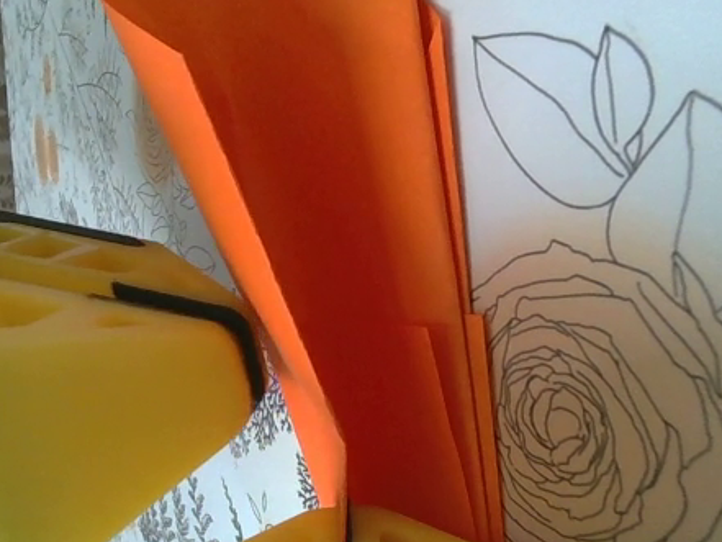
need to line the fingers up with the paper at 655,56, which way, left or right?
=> Should be right.
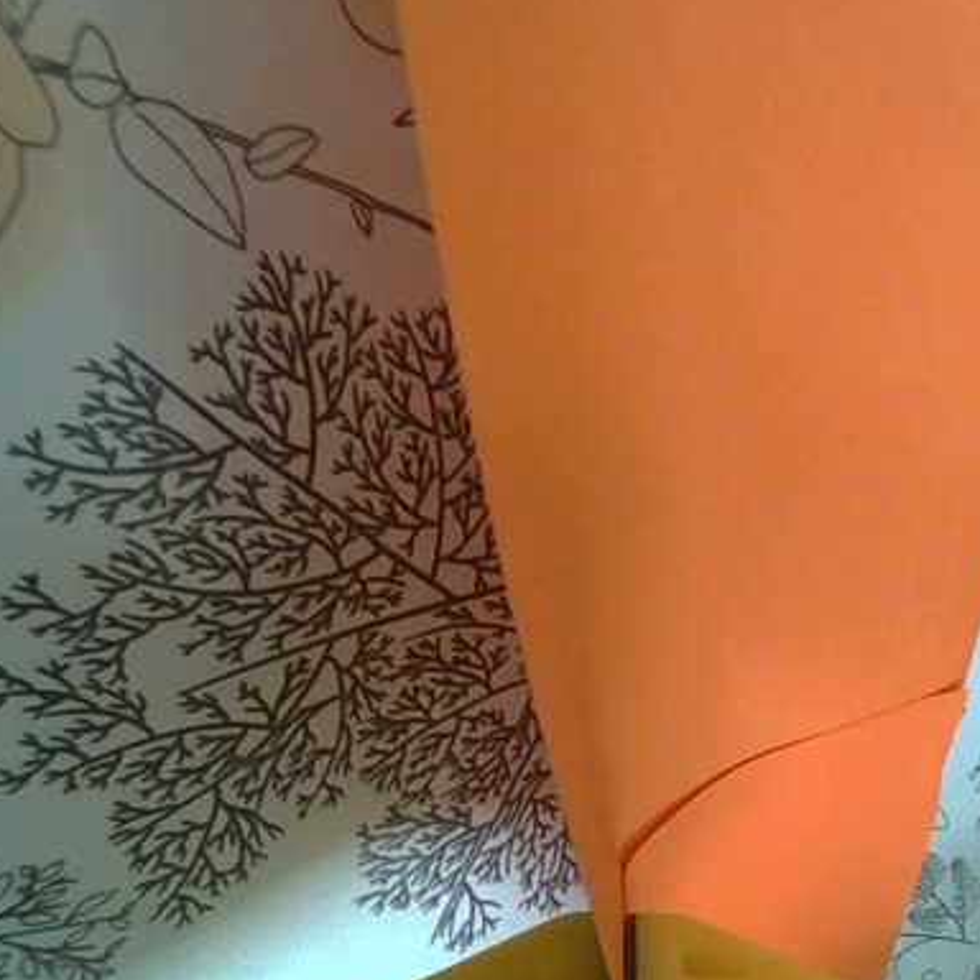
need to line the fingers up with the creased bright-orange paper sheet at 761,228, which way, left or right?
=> Should be right.
